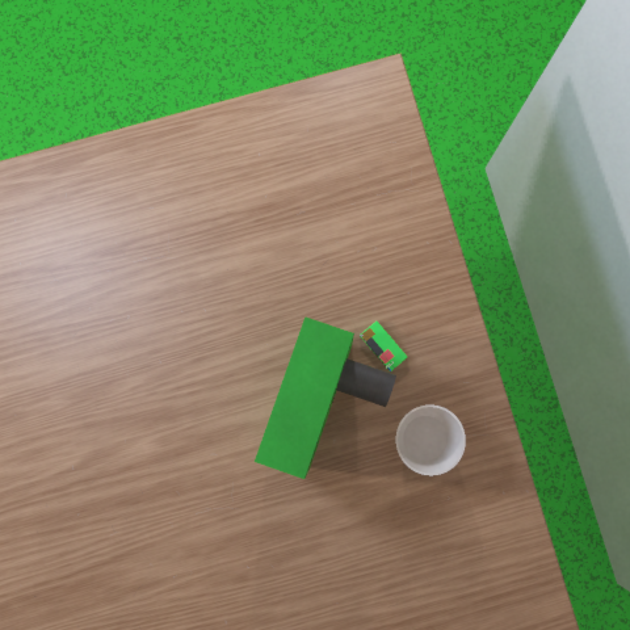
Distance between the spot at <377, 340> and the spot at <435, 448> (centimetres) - 15.9 centimetres
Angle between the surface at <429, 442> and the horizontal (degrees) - 0 degrees
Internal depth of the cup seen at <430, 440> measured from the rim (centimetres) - 5.3 centimetres
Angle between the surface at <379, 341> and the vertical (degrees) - 90 degrees
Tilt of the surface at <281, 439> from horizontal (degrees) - 0 degrees
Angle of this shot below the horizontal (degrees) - 82 degrees
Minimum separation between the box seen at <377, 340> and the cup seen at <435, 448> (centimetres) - 6.4 centimetres
